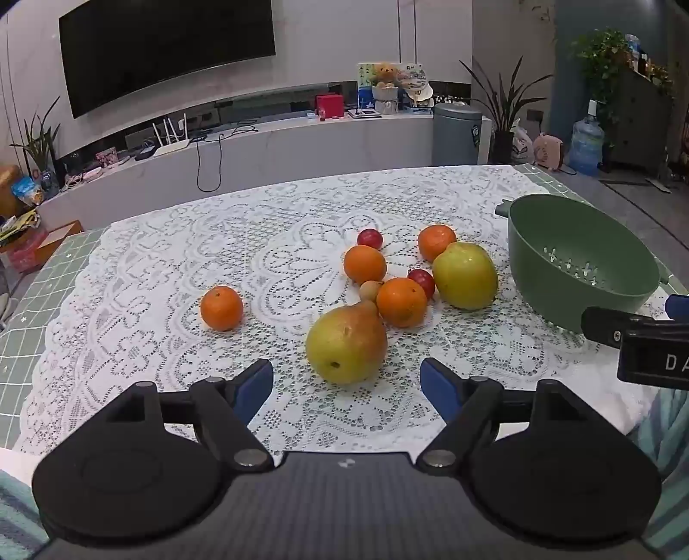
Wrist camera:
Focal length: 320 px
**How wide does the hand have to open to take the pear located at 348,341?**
62 millimeters

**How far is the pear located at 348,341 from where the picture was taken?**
225 millimeters

